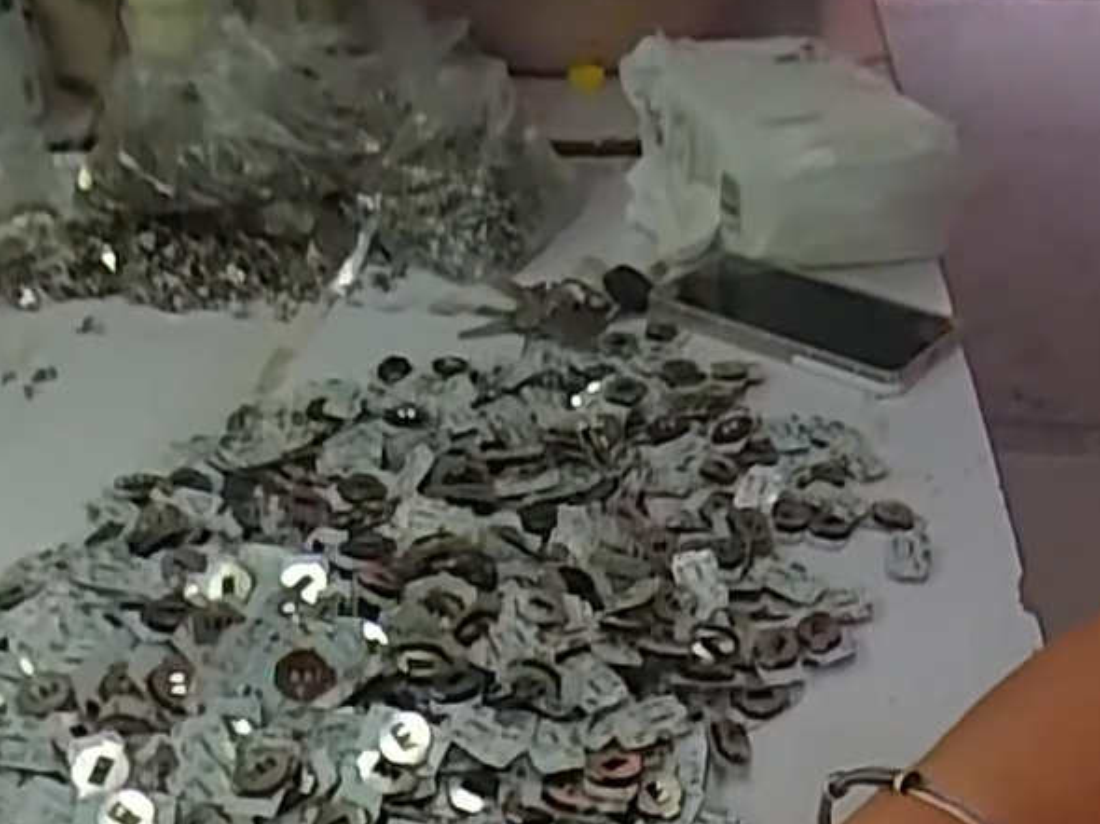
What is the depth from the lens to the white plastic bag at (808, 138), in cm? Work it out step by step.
Opposite edges: (629, 174), (958, 172)
Actual size across the line of sight ≈ 20.5 cm
Size in the image = √((958 - 629)² + (174 - 172)²) = 329 px
Focal length ≈ 1230 px
Distance from the camera = focal length × actual size / size in the image = 1230 × 20.5 / 329 = 76.6 cm
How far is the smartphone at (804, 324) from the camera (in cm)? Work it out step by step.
Opposite edges: (665, 278), (939, 359)
Actual size across the line of sight ≈ 16.1 cm
Size in the image = √((939 - 665)² + (359 - 278)²) = 286 px
Distance from the camera = focal length × actual size / size in the image = 1230 × 16.1 / 286 = 69.2 cm
